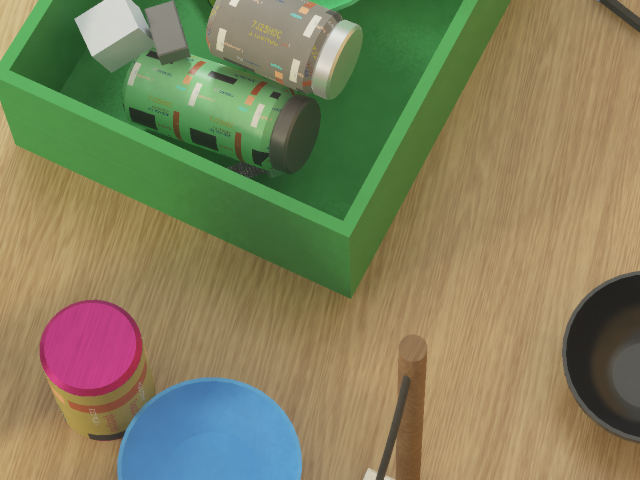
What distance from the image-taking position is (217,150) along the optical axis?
1692mm

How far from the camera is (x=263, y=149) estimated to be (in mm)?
1666

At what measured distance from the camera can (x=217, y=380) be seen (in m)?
1.637

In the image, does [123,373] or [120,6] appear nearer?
[123,373]

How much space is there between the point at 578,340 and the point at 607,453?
8.7cm

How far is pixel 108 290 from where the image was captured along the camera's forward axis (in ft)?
5.606

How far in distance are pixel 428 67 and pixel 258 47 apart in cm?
12.8

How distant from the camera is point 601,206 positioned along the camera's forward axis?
1727mm

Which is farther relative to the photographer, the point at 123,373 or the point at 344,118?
the point at 344,118

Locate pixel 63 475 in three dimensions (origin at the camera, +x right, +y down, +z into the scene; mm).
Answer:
(-192, 177, 1650)

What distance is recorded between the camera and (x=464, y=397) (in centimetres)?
166.7

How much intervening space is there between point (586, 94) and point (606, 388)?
251 millimetres

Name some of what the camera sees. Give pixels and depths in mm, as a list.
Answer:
- jar (287, 42): 1628 mm

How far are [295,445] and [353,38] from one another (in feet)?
1.001

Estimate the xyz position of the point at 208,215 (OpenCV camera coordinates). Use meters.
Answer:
(-0.086, -0.019, 1.690)

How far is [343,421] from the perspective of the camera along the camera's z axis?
1662 millimetres

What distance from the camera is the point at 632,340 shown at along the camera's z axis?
1.677 metres
